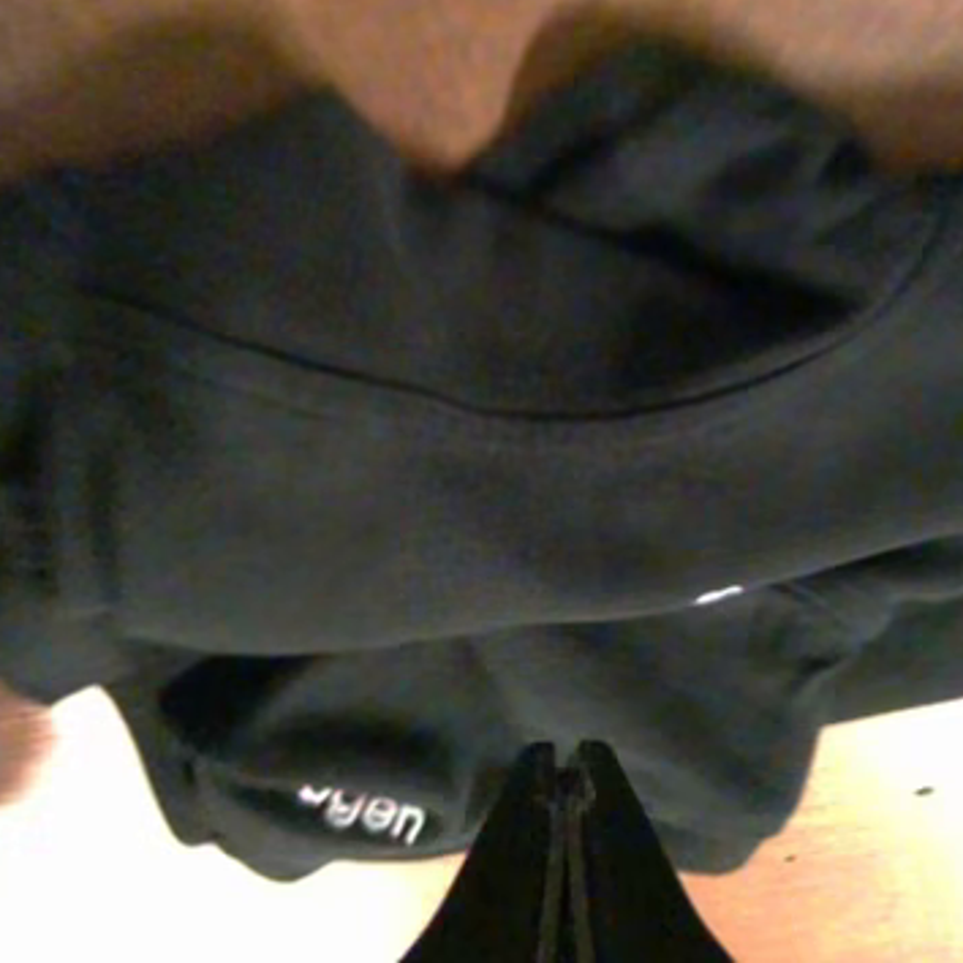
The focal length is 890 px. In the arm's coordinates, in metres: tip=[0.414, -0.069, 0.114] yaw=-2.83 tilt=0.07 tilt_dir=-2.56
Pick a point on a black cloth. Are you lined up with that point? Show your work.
Black cloth: at (648, 442)
Going straight down, the gripper lands at: (543, 497)
Offset right in the image ≈ 0.020 m
Offset up in the image ≈ 0.006 m
Image right, in the arm's axes = (cos(yaw), sin(yaw)) = (cos(-2.83), sin(-2.83)) = (-0.952, -0.307)
Image up, in the arm's axes = (-sin(yaw), cos(yaw)) = (0.307, -0.952)
Move = offset right × image right + offset up × image up = 0.020 × (-0.952, -0.307) + 0.006 × (0.307, -0.952) = (-0.017, -0.012) m
New position = tip + move = (0.414, -0.069) + (-0.017, -0.012) = (0.397, -0.081) m
Distance to move = √((-0.017)² + (-0.012)²) = 0.021 m
Lined up (within 0.02 m)? 0.021 ≥ 0.02, so no
